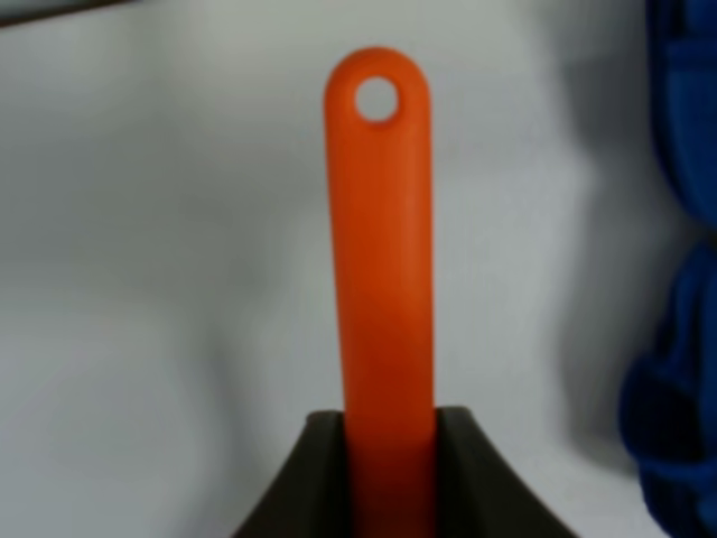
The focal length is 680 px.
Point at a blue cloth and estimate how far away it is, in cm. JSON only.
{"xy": [668, 402], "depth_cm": 16.7}
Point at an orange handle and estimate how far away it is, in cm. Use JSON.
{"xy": [379, 159], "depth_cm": 8.6}
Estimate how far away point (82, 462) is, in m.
0.174
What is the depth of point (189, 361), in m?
0.170
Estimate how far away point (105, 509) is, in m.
0.177
